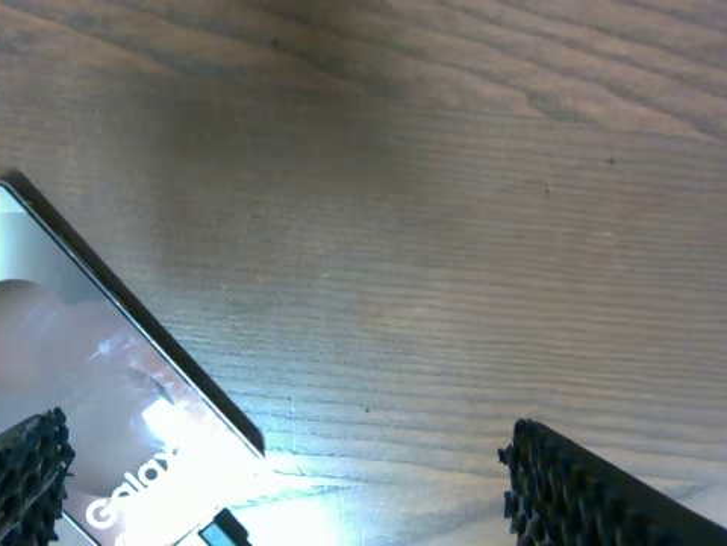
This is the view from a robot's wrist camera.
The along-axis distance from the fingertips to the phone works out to 10.0 cm.
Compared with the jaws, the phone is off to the left.
